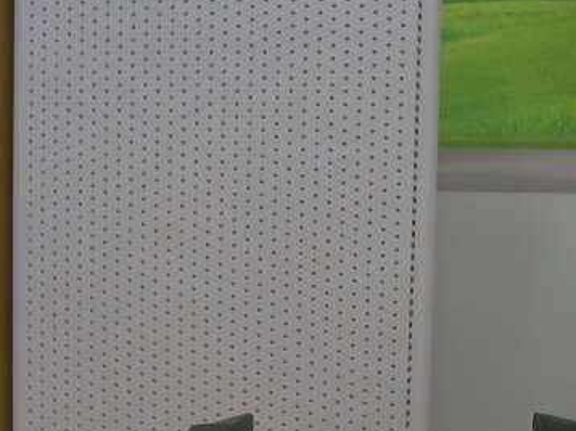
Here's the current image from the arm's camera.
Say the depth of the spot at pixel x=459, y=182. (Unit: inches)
approx. 48.4 in

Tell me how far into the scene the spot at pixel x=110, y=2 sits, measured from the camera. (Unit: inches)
approx. 33.7 in

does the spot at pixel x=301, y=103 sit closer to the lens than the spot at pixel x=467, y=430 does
yep

